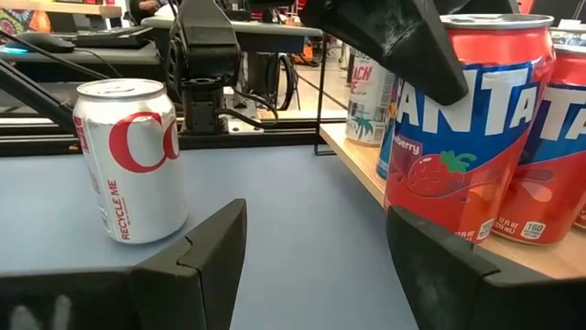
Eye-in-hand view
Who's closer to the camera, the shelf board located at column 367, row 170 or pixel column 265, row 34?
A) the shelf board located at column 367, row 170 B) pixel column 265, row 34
A) the shelf board located at column 367, row 170
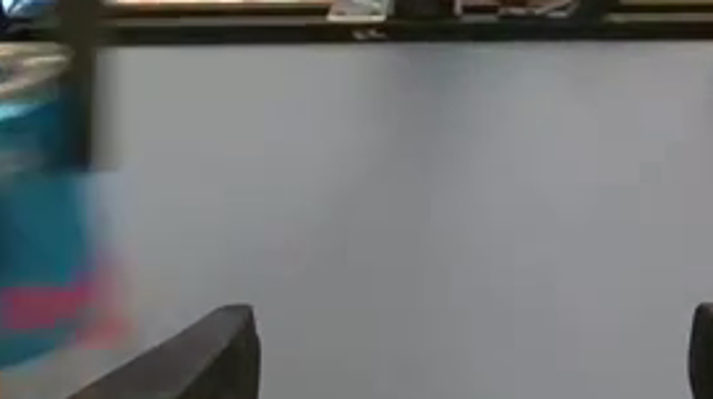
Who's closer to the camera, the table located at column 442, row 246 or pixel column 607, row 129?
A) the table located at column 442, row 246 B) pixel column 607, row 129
A) the table located at column 442, row 246
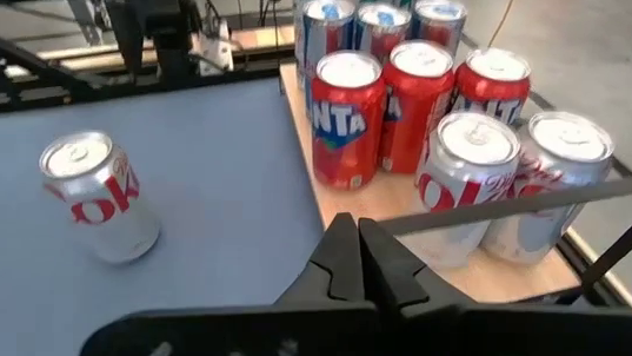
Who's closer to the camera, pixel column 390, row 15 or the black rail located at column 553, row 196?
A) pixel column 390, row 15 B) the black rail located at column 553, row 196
B) the black rail located at column 553, row 196
